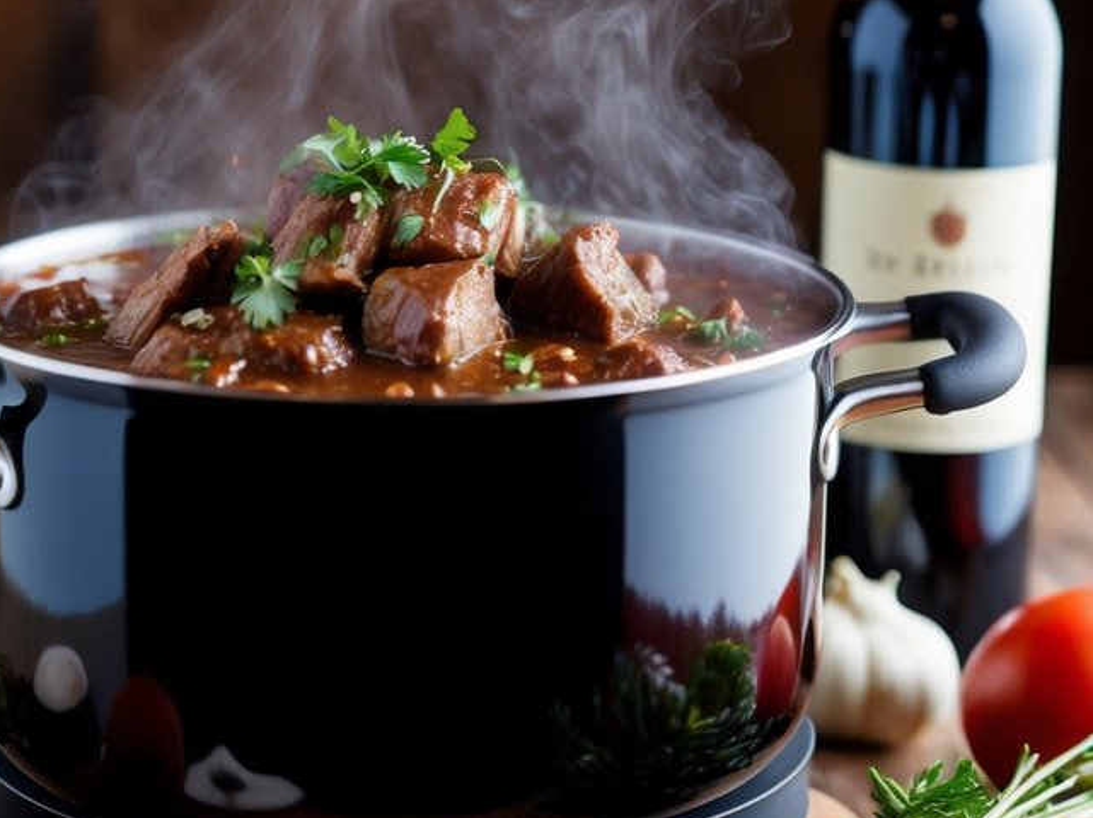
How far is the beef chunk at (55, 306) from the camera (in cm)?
142.5
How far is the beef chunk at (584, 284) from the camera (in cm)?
139.8
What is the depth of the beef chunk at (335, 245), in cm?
140.1
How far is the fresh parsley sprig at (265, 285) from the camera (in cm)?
137.8
